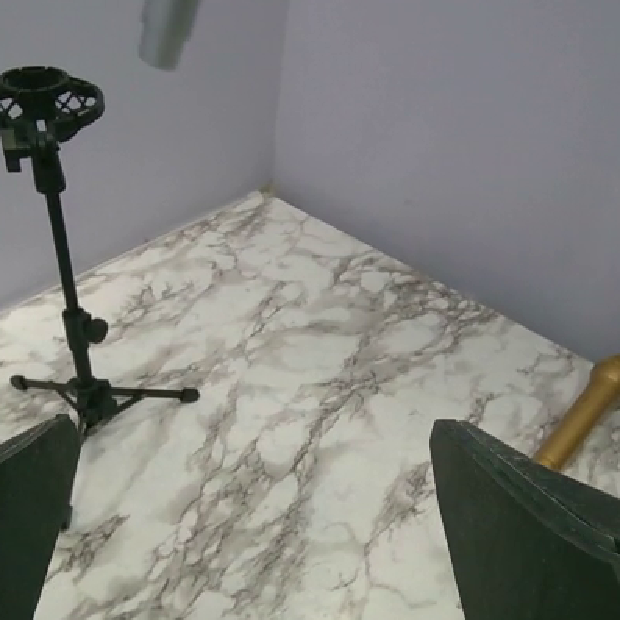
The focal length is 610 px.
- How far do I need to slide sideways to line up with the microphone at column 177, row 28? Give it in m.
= 0.054 left
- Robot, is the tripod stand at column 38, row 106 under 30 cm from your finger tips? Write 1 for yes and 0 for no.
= 0
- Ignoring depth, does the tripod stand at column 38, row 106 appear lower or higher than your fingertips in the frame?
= higher
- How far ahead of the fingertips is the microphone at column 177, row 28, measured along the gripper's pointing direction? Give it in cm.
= 28.6
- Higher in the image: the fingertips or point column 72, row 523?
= the fingertips
